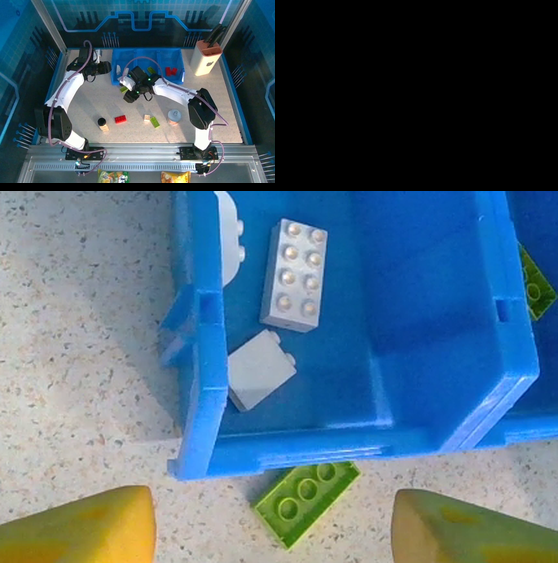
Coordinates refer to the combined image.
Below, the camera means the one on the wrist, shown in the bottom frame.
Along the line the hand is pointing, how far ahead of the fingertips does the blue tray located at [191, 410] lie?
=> 9.5cm ahead.
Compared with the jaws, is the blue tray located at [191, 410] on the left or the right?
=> Hmm, left.
